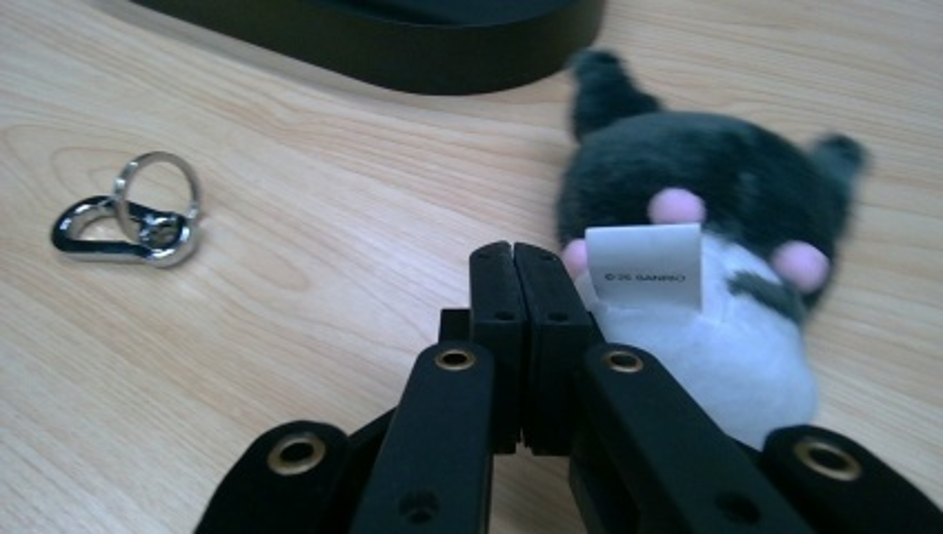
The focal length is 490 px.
**To centre the plush toy in the photo, should the camera be panned left or right? Answer in JSON.**
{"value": "right"}

**To slide the silver carabiner clip toward the plush toy, which way should I push it, right or left, from the camera's view? Answer in JSON.**
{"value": "right"}

